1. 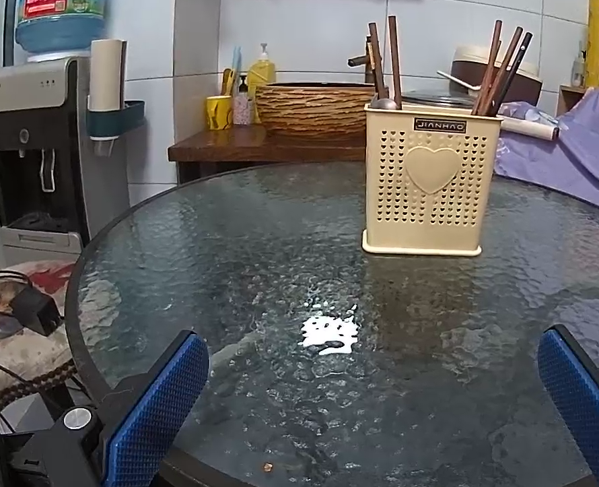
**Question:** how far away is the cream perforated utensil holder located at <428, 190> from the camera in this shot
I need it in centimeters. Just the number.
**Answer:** 40.7

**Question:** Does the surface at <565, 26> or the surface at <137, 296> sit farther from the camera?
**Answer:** surface at <565, 26>

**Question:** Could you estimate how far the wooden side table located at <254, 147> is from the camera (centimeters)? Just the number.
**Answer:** 101.8

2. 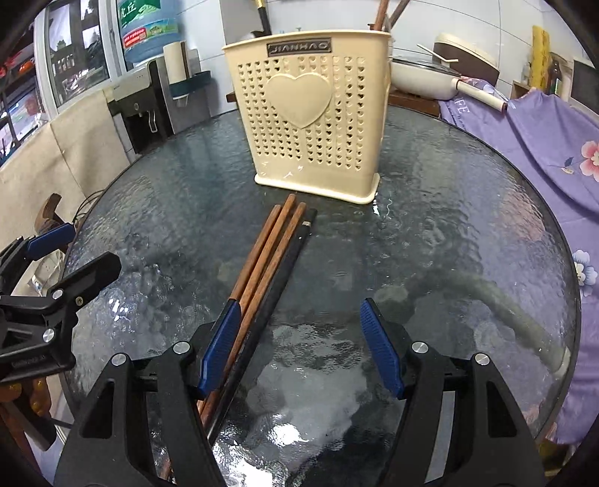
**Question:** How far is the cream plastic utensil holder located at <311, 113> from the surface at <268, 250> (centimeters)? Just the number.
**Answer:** 11.6

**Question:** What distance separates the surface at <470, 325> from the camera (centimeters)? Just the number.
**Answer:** 12.3

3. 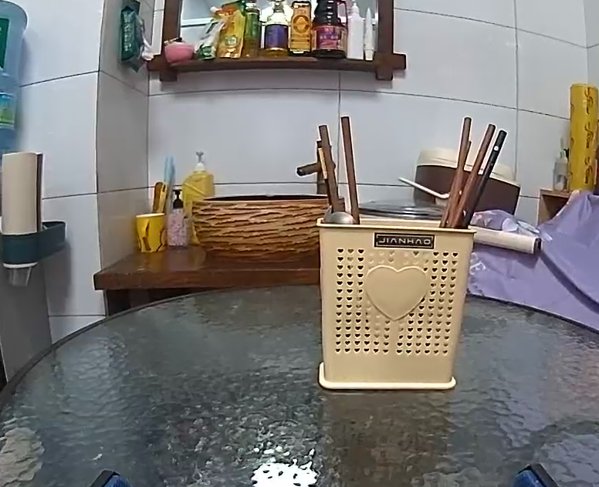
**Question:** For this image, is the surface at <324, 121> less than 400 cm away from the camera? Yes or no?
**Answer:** yes

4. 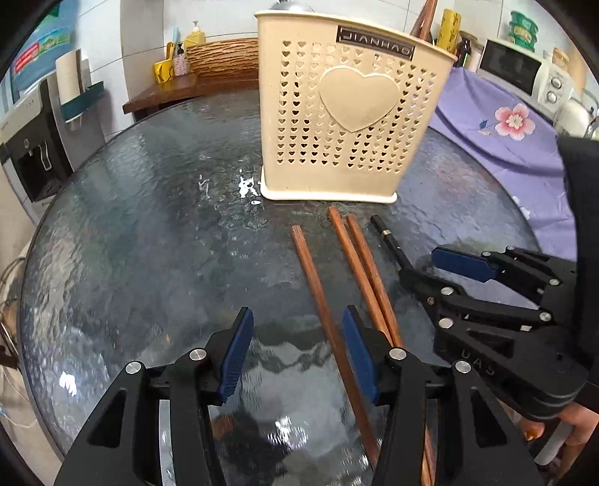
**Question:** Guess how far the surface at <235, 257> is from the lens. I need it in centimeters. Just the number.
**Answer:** 16.3

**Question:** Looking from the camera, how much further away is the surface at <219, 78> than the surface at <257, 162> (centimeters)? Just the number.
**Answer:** 32.0

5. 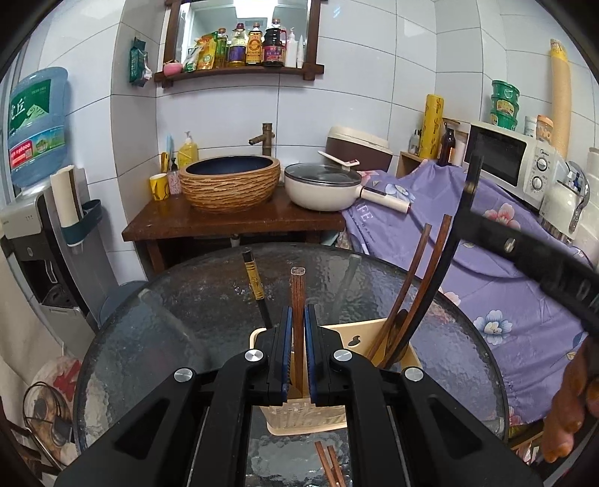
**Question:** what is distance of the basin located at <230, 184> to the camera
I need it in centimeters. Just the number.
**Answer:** 65.9

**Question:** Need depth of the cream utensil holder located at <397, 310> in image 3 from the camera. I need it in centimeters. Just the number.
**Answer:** 41.6

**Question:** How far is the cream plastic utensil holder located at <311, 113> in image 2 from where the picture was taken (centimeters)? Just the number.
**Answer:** 16.5

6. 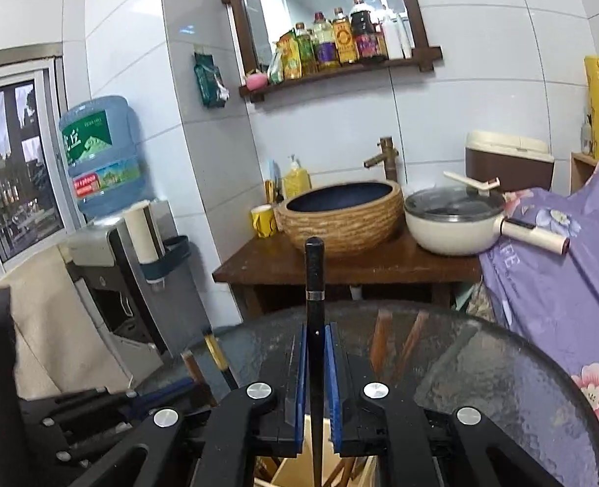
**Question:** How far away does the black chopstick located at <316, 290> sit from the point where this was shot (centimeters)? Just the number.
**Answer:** 11.1

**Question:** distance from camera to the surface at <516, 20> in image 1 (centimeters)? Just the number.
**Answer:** 118.1

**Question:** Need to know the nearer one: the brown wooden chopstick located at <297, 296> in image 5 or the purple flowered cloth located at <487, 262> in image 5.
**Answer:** brown wooden chopstick

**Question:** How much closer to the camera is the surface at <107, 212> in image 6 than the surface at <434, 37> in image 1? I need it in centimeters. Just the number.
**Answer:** 40.7

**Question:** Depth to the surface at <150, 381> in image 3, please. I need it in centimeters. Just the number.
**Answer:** 45.2

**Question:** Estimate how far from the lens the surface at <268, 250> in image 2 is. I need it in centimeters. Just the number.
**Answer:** 17.6

